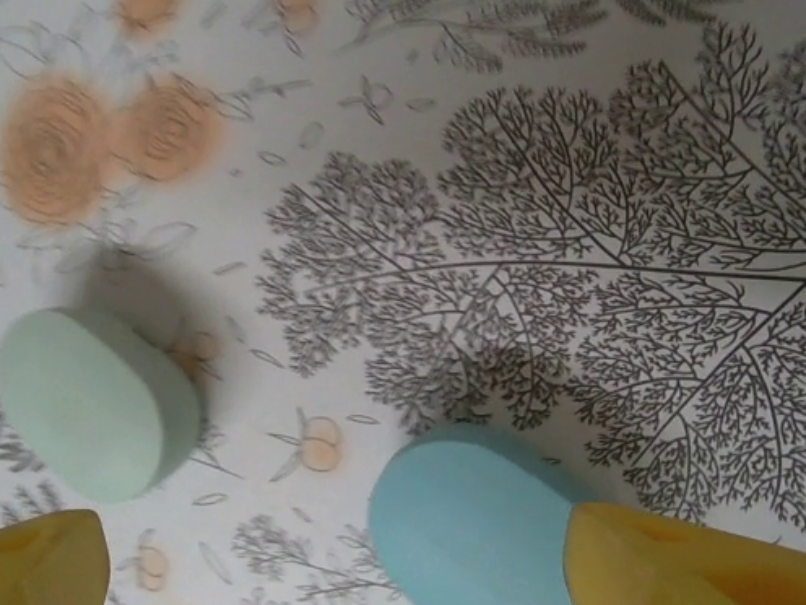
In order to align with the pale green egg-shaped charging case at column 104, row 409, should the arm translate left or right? left
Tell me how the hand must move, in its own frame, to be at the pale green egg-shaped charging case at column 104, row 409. 2.3 inches left; 0.9 inches down; 2.5 inches forward
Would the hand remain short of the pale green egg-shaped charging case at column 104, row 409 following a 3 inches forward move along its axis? nope
